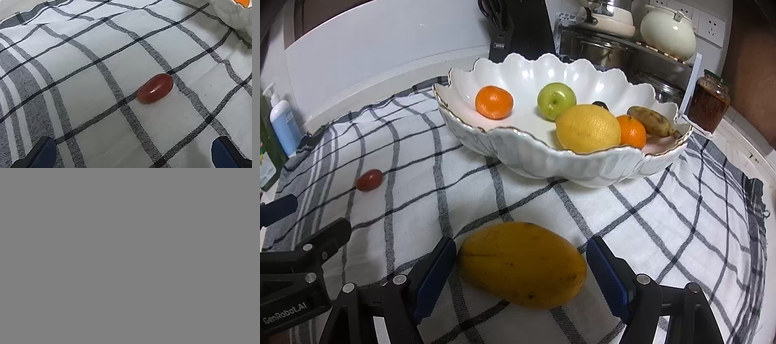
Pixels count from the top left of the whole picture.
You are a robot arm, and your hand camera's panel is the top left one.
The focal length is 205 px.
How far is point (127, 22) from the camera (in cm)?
25.6
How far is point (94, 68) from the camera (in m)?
0.207
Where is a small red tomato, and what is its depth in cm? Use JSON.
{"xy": [155, 88], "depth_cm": 16.5}
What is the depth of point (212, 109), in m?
0.161
